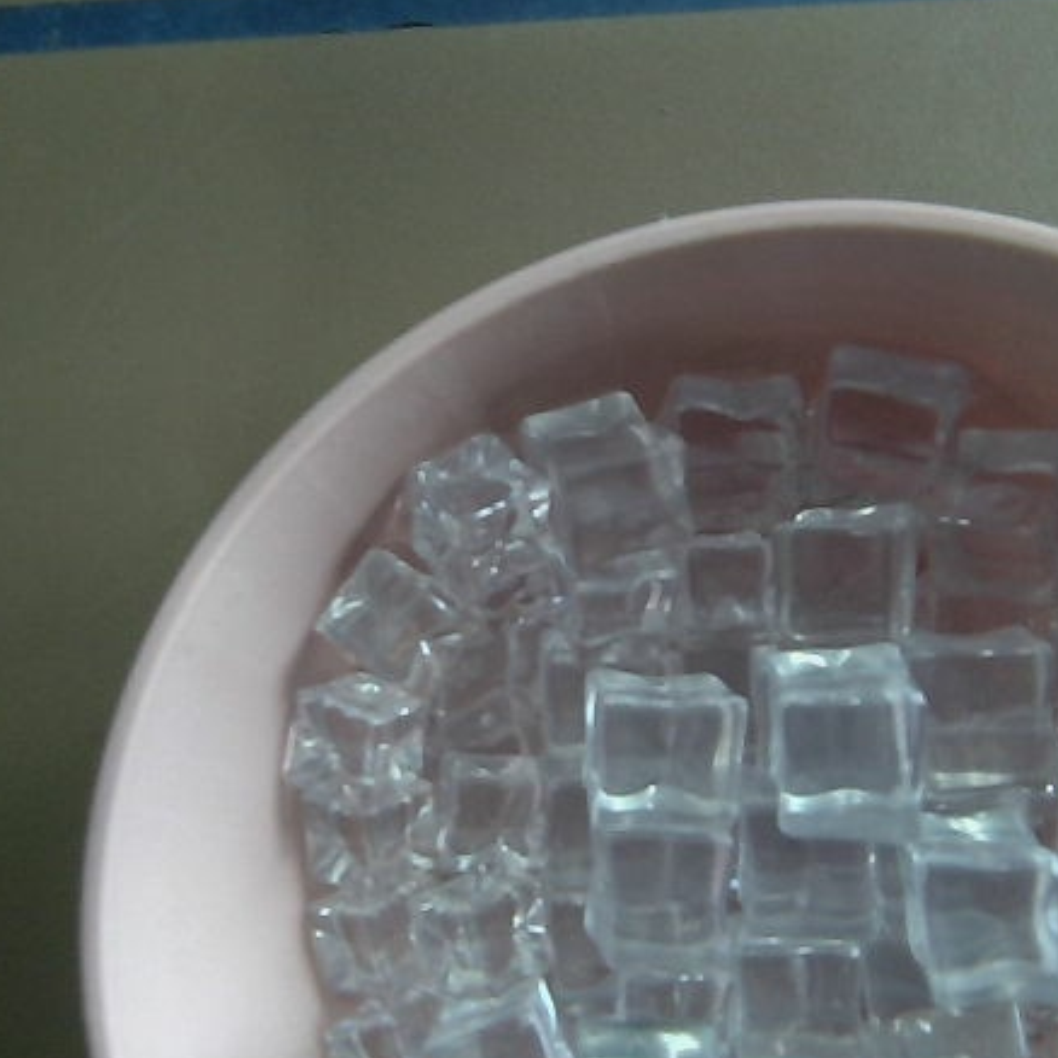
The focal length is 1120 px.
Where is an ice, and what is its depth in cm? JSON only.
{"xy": [841, 559], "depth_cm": 18.9}
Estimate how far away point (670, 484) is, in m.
0.193
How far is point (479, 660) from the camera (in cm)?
19.7
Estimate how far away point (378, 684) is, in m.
0.197
